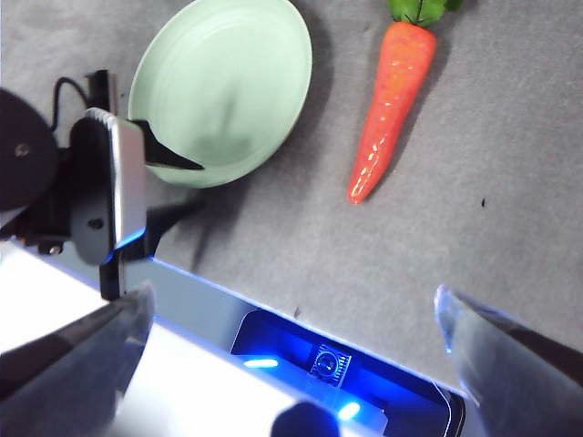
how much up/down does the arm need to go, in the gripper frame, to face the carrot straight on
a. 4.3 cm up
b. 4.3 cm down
a.

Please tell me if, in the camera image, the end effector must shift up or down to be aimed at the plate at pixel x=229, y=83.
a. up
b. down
a.

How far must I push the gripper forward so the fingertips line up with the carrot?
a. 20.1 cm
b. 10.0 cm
a.

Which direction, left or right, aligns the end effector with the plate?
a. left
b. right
a.

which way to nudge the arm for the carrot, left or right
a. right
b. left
a.

